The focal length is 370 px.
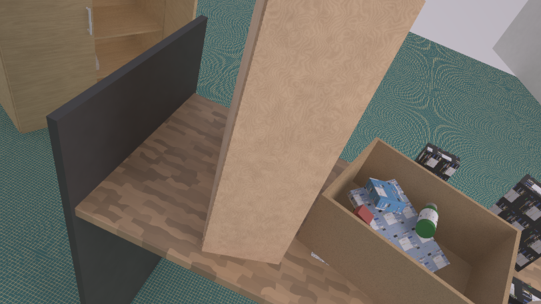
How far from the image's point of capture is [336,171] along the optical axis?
3.587 feet

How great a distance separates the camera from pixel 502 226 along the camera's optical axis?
2.844 ft

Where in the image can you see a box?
(384, 195)

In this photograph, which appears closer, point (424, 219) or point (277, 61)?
point (277, 61)

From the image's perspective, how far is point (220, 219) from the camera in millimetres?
713

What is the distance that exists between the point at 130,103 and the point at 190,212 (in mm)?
278

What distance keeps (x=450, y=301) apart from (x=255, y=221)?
0.398 meters

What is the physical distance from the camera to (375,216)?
0.859 meters

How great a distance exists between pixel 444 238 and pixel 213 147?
669 millimetres

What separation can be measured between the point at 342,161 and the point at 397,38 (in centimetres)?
70.5

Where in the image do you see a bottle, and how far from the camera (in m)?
(427, 221), 0.833 m

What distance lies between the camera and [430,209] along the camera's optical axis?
88.9cm

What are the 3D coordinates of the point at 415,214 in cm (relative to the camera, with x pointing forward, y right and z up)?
(91.5, 36.2, -15.6)

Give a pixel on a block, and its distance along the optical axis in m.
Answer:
[364, 214], 0.813 m

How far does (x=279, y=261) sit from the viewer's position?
2.645 ft

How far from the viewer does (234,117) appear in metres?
0.553

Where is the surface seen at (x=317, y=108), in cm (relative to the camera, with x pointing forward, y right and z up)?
(52.6, 6.7, 6.2)

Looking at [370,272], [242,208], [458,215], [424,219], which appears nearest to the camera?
[242,208]

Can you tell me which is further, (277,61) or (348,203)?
(348,203)

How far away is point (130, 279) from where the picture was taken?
139.8cm
